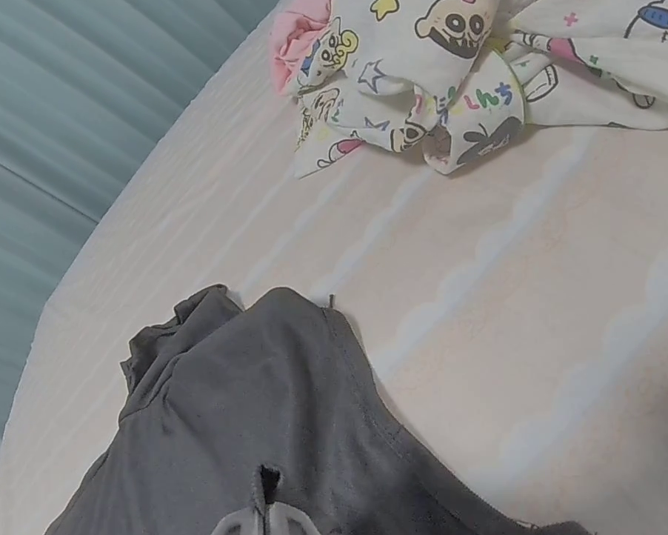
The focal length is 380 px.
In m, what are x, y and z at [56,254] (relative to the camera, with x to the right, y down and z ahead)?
(-1.214, -0.087, 1.425)

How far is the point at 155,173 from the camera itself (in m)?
0.868

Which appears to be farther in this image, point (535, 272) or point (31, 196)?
point (31, 196)

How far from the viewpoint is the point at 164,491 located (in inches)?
8.85

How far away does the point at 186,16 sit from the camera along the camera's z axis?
1247mm

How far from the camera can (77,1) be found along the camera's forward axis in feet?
3.400

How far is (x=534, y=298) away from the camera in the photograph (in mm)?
167

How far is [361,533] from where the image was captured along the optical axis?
0.138 meters

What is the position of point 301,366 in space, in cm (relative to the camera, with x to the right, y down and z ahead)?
(-1.6, 5.3, 20.1)

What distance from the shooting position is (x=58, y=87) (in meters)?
1.140

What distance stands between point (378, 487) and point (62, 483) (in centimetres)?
41.2

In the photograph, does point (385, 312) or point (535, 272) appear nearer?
point (535, 272)

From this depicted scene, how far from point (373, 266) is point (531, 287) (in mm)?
95

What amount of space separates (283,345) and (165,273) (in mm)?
308

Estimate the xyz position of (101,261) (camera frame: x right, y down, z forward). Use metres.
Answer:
(-0.540, -0.024, 0.794)

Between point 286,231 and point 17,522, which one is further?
point 17,522

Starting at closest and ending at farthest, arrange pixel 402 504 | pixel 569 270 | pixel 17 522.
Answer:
pixel 402 504
pixel 569 270
pixel 17 522

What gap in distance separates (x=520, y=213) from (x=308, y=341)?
0.130m

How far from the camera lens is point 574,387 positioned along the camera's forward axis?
0.447ft

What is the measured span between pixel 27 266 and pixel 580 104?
1917 millimetres

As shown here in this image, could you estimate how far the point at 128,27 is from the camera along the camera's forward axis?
1169 millimetres

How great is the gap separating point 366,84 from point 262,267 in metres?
0.163

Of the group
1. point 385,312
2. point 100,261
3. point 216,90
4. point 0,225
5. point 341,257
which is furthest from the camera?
point 0,225
